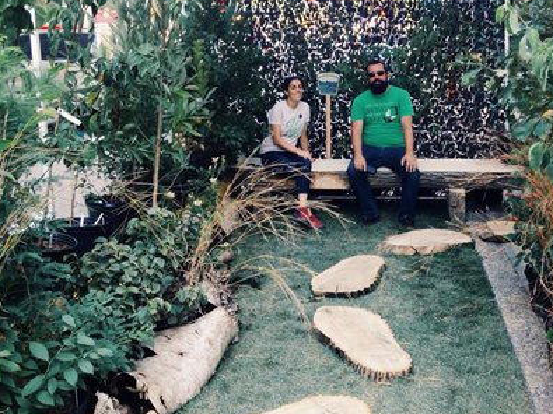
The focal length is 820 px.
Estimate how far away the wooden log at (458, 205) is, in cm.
675.8
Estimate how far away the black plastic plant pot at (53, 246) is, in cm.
437.5
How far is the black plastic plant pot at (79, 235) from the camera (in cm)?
480.9
